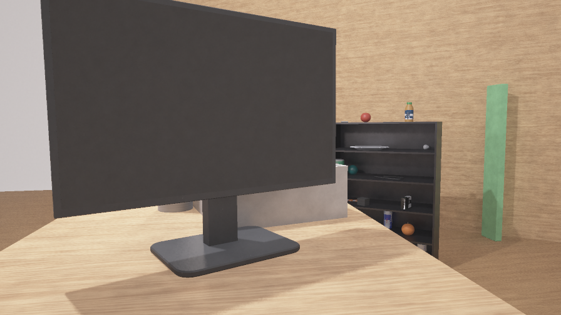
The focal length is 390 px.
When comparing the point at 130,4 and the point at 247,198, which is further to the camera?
the point at 247,198

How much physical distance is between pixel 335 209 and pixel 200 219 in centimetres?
31.0

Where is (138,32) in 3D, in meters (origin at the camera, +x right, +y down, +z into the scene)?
(-0.205, -0.181, 0.561)

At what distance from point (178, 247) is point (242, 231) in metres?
0.137

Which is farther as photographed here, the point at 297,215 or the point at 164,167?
the point at 297,215

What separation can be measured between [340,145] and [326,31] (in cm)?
199.0

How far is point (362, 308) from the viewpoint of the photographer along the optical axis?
455mm

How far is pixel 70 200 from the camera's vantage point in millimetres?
526

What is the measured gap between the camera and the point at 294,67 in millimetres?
721

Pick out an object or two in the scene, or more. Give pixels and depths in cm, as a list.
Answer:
- monitor [186, 117]: 61.0 cm

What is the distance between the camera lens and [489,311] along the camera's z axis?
0.444 meters

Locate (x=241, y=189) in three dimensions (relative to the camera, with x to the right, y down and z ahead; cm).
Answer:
(-6.7, 5.6, 67.6)

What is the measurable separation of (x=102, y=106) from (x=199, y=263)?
0.266m

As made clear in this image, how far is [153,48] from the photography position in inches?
22.59

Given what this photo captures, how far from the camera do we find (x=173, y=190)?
1.989ft

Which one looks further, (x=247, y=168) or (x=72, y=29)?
(x=247, y=168)

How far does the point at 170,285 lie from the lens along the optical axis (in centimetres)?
52.3

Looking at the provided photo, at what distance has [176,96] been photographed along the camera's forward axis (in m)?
0.598
